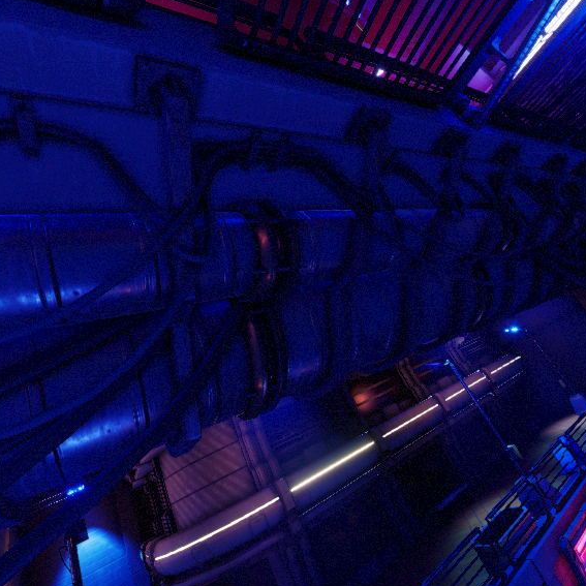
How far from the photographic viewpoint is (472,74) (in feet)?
14.1

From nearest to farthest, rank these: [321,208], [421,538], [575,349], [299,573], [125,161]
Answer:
[125,161]
[321,208]
[299,573]
[421,538]
[575,349]

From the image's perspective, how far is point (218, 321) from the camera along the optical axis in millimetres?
3606

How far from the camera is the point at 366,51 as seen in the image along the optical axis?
4796 millimetres

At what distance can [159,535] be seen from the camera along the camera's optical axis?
16491 millimetres

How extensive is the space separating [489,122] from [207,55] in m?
4.33

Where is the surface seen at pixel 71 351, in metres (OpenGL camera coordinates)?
(-1.85, -0.50, -2.77)

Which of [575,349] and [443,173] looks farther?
[575,349]

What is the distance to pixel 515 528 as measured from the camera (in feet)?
30.1

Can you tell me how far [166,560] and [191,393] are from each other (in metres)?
12.7

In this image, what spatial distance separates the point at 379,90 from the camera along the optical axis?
11.7ft

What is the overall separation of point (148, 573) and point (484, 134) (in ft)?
86.2

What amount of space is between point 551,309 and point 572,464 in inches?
469

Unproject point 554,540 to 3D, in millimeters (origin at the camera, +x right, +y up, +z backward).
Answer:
(7460, -7057, -9210)

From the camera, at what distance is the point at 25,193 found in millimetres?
2561

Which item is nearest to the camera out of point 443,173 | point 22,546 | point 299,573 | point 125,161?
point 22,546

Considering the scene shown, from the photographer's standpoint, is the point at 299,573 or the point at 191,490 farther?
the point at 191,490

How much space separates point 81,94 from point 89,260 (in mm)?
1056

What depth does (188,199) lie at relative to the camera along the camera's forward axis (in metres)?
2.42

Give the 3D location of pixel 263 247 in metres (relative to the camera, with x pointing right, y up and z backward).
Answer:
(-0.28, 0.42, -3.11)

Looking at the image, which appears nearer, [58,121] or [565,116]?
[58,121]

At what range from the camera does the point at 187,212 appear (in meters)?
2.22

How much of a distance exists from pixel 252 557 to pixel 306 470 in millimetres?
3503
